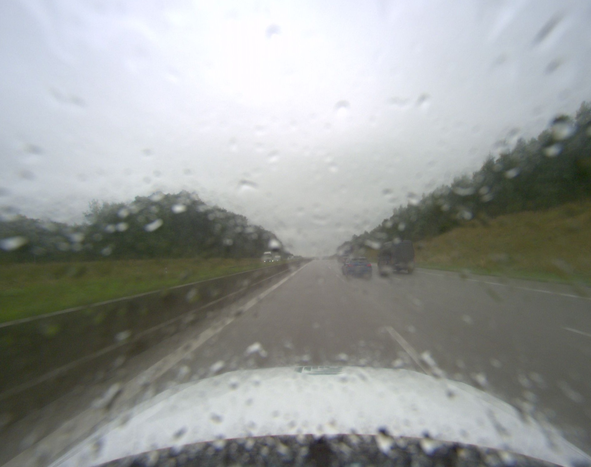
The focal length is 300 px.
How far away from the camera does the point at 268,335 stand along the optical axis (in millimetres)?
5696

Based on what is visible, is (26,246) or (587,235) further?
(26,246)

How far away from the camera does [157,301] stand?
576 cm

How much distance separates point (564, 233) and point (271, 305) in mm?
26309

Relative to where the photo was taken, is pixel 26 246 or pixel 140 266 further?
pixel 140 266

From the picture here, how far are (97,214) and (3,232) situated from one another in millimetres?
22278

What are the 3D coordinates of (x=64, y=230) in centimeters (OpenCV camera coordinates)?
(-3673, -34, 5031)

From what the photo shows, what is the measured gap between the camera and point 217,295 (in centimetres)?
886

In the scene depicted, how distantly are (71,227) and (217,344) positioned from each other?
59.2 m

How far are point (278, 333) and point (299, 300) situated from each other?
4264 millimetres

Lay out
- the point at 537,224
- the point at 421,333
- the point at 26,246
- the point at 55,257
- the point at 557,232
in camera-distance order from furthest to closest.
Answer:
the point at 55,257 > the point at 26,246 > the point at 537,224 > the point at 557,232 > the point at 421,333

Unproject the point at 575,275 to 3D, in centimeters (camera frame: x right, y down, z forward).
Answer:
(1631, 239, 1614)

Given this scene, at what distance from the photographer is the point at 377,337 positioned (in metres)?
5.30

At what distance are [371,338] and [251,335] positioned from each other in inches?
89.7

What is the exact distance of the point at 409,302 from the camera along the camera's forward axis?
908cm

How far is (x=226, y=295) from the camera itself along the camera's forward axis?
9.67 meters

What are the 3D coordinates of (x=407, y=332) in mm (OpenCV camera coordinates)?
(2182, 1889, 5528)

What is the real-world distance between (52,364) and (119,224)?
66.5 metres

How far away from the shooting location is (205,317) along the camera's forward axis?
7598mm

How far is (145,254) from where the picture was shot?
65.9 meters

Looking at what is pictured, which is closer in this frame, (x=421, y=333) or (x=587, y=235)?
(x=421, y=333)

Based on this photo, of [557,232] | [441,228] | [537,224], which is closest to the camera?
[557,232]

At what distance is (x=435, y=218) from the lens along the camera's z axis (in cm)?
5932
